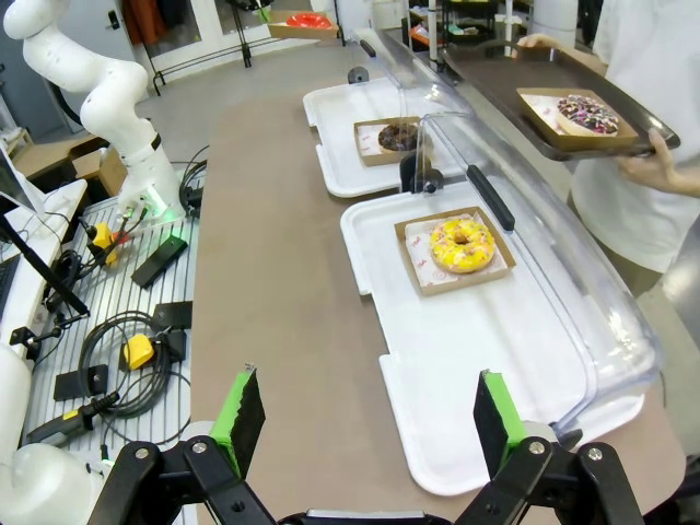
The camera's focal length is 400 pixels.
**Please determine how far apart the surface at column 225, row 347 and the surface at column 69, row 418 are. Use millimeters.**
398mm.

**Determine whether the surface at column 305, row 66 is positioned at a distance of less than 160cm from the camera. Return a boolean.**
False

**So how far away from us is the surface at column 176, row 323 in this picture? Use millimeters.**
738mm.

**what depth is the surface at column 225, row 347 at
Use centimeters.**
54cm.

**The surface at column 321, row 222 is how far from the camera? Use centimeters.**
67cm.

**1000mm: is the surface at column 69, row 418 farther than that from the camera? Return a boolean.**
False

